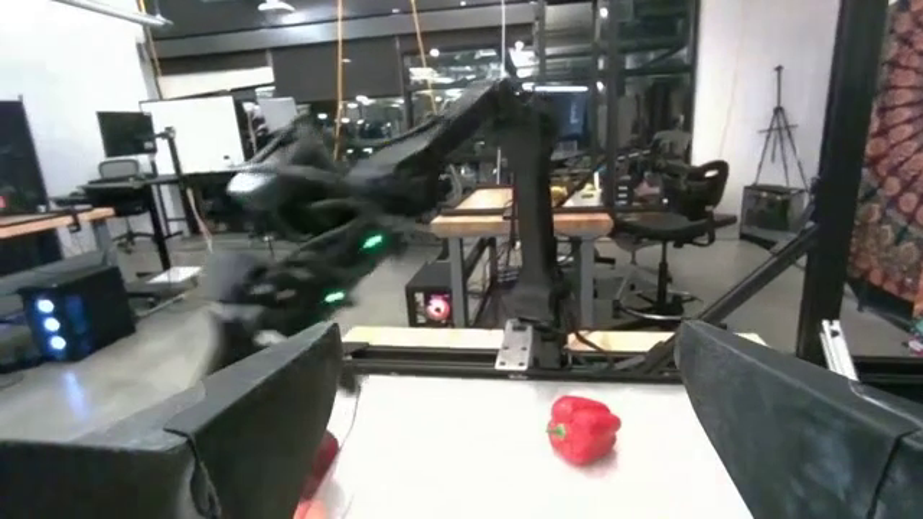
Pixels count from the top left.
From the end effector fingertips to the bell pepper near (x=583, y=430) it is 45.0 cm.
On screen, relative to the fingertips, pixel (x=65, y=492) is lower.
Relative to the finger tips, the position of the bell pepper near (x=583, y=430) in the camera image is lower.
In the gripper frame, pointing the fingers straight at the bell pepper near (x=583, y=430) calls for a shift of 11.7 cm to the right and 29.1 cm down.
